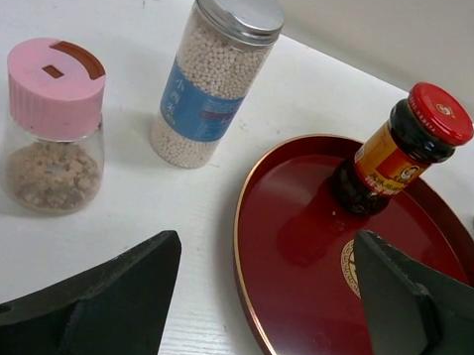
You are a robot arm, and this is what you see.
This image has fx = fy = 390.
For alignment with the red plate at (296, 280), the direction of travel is right.
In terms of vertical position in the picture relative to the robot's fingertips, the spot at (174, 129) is further up.
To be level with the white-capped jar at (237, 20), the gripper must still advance 5.8 inches.
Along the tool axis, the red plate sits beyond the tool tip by 2.9 inches.
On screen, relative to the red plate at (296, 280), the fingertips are higher.
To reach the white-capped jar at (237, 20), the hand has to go left.
